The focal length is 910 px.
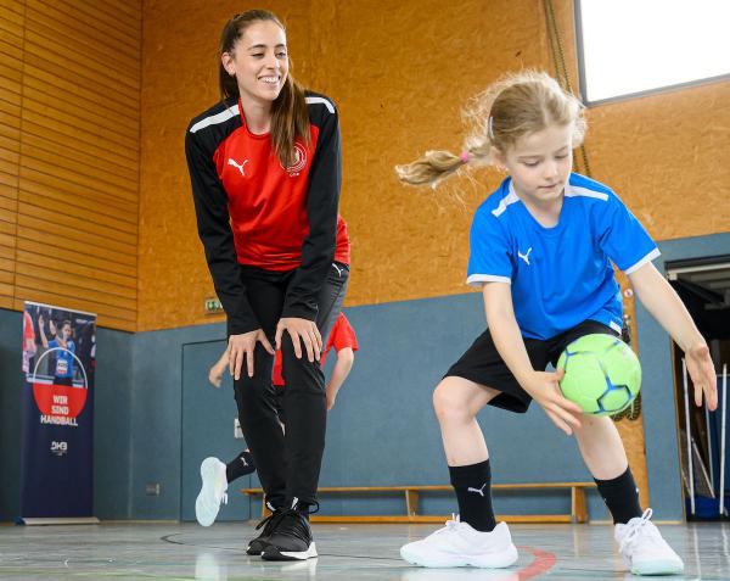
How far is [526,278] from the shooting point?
2.45m

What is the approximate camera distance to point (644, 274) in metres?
2.32

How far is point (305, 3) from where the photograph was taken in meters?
9.94

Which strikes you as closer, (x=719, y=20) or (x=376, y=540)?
(x=376, y=540)

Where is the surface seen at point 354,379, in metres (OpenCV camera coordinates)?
(-0.10, 0.87, 8.92)

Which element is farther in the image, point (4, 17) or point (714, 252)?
point (4, 17)

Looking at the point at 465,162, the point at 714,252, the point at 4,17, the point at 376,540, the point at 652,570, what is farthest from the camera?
the point at 4,17

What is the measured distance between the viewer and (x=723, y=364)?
891 centimetres

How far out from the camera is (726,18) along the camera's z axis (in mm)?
7566

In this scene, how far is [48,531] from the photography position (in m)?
6.49

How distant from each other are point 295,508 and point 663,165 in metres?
6.14

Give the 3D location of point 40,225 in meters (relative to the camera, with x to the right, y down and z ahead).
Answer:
(-3.41, -0.68, 9.55)

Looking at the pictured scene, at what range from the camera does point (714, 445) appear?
27.5ft

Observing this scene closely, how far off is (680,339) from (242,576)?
1.21 meters

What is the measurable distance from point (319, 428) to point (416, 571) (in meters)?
0.60

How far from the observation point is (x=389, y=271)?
899cm

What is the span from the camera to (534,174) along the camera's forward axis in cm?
231

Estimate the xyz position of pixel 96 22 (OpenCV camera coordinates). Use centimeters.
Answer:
(-314, -314, 1064)

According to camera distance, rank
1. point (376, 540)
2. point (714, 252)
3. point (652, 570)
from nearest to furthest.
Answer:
1. point (652, 570)
2. point (376, 540)
3. point (714, 252)

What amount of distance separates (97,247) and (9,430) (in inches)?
91.4

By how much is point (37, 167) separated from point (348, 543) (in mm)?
6973

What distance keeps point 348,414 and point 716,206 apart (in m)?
3.87

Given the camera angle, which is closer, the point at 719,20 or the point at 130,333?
the point at 719,20
